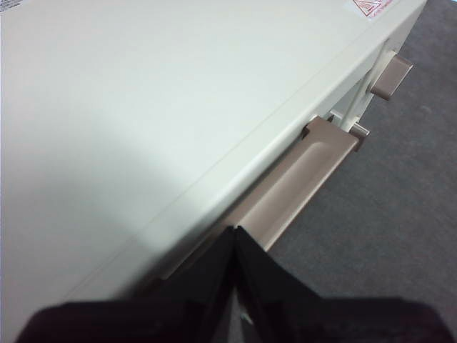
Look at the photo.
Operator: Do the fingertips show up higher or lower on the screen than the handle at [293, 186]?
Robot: lower
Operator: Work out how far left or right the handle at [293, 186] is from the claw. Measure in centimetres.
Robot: right by 2.7
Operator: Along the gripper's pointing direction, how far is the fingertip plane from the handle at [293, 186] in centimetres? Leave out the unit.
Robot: 3.8
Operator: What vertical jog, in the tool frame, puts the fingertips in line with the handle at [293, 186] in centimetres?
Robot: up by 1.0
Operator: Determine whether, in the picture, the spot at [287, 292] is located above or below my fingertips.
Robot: below
